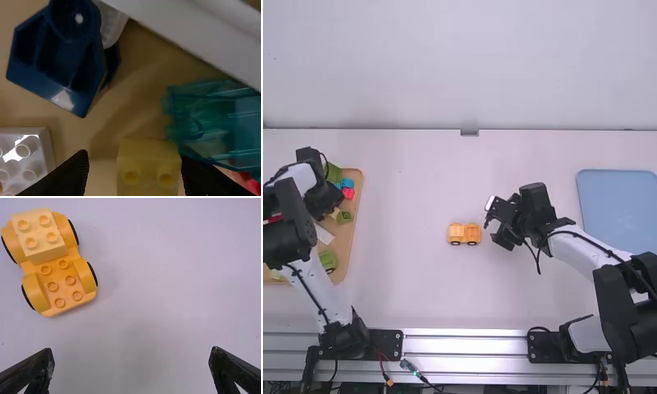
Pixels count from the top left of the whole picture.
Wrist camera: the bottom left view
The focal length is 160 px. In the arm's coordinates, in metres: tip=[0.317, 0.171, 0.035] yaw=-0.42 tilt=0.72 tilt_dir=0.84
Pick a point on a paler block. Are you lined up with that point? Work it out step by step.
Paler block: pixel (38, 233)
Where the gripper would land if lowered straight down: (114, 347)
Gap right in the picture ≈ -0.069 m
Gap up in the picture ≈ 0.094 m
Picture right, in the arm's axes = (cos(yaw), sin(yaw)) = (cos(-0.42), sin(-0.42)) = (0.913, -0.408)
Picture up, in the arm's axes = (-sin(yaw), cos(yaw)) = (0.408, 0.913)
Move = gap right · picture right + gap up · picture up = -0.069 · (0.913, -0.408) + 0.094 · (0.408, 0.913) = (-0.025, 0.114) m
Goal = tip + move = (0.317, 0.171) + (-0.025, 0.114) = (0.292, 0.285) m
Distance to move = √((-0.025)² + 0.114²) = 0.117 m
Lined up (within 0.02 m)? 0.117 ≥ 0.02, so no
